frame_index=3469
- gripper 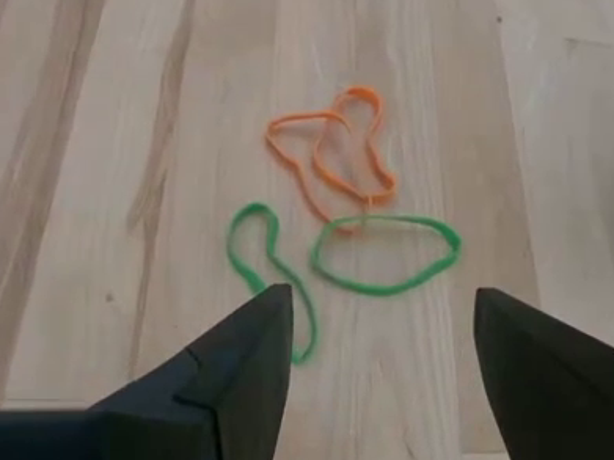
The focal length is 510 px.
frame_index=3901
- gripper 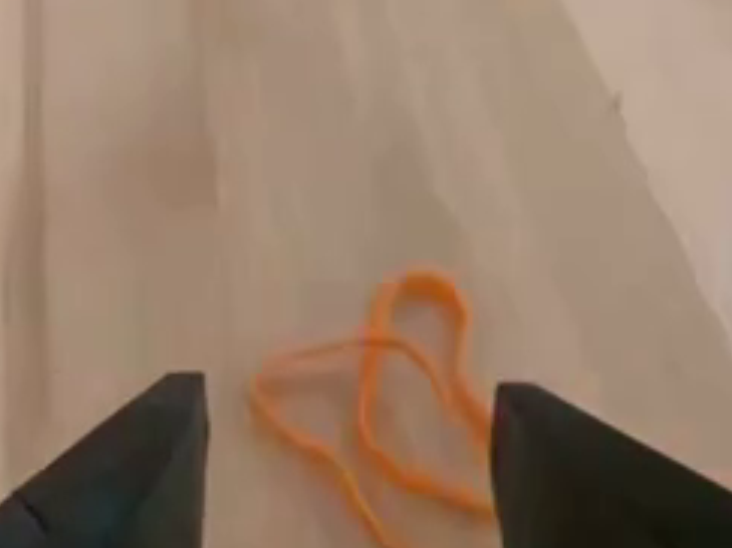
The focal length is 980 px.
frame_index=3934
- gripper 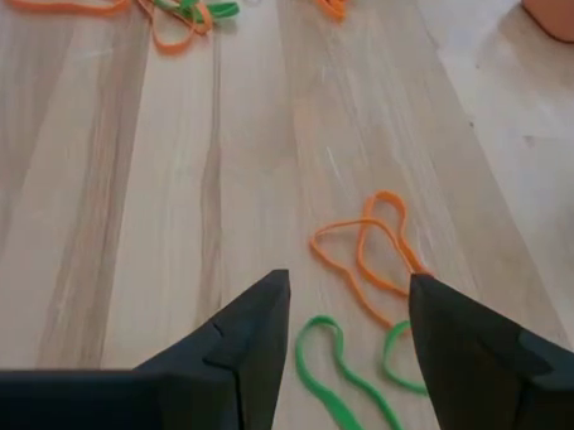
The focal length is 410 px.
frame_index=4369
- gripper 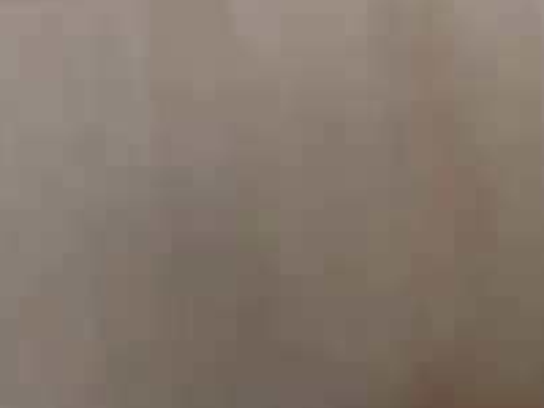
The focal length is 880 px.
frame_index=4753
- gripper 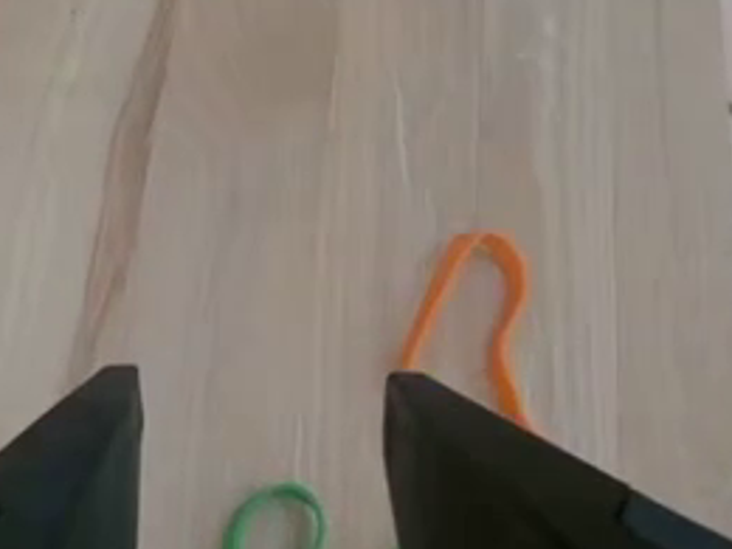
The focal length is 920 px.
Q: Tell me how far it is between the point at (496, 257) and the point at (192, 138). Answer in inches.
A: 3.5 inches.
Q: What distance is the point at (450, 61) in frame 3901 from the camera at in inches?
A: 12.8 inches.
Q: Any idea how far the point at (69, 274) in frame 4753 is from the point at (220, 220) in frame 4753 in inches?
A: 1.6 inches.
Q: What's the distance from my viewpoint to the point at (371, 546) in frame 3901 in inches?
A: 8.6 inches.
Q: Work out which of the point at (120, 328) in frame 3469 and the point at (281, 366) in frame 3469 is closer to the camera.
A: The point at (281, 366) in frame 3469.
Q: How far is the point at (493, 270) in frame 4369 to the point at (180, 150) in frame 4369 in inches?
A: 1.5 inches.
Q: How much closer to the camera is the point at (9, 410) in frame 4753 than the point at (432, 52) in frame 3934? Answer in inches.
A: 6.4 inches.
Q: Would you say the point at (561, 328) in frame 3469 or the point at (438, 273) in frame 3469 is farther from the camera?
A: The point at (438, 273) in frame 3469.
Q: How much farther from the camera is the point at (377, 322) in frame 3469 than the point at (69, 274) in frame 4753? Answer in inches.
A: 1.3 inches.
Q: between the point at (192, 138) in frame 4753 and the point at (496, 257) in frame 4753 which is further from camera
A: The point at (496, 257) in frame 4753.
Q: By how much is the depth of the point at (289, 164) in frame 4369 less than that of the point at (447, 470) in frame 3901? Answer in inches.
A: 5.3 inches.
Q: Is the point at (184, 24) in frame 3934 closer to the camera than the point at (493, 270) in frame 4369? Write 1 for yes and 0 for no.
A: 0
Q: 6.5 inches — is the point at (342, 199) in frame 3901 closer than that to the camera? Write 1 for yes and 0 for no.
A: 0
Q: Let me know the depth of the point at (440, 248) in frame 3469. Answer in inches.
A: 9.9 inches.
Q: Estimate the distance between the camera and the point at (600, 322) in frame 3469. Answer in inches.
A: 9.7 inches.
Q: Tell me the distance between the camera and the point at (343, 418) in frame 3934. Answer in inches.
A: 6.7 inches.
